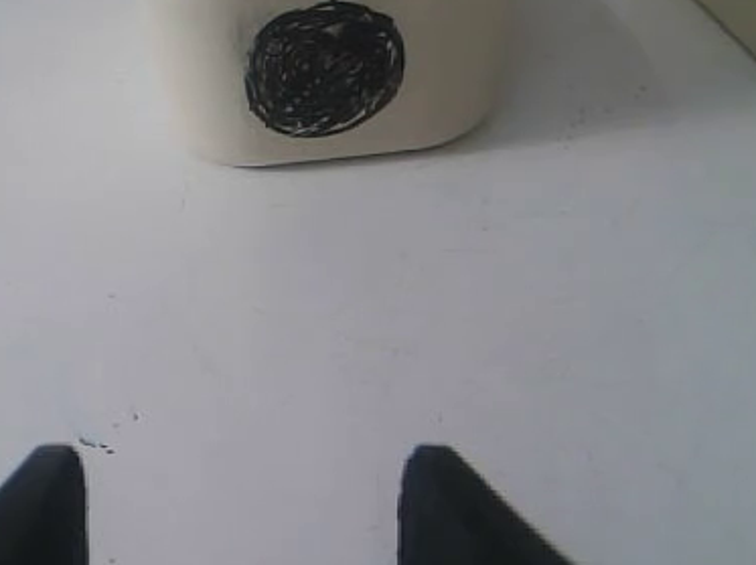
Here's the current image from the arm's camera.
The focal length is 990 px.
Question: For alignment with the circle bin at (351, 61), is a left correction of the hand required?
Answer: no

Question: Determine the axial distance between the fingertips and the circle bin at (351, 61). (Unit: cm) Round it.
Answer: Around 31 cm to go.

